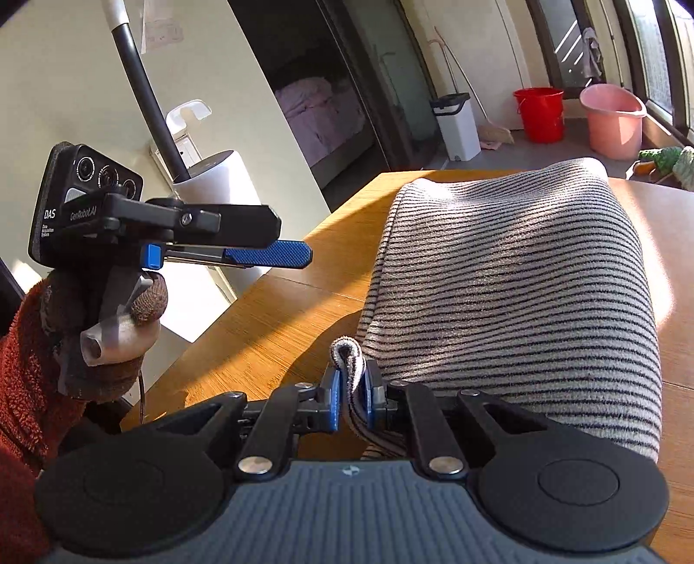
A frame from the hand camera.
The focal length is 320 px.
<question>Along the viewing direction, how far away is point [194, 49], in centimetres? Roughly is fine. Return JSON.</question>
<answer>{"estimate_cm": 53}</answer>
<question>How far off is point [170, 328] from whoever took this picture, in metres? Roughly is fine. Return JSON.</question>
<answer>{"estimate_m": 0.56}</answer>
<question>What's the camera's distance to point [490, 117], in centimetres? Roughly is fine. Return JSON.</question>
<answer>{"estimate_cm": 182}</answer>
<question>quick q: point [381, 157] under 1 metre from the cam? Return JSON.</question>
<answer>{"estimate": false}</answer>
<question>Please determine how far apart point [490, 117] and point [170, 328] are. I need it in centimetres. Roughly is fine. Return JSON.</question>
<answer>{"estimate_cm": 221}</answer>
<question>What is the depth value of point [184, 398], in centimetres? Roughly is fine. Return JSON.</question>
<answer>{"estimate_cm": 28}</answer>
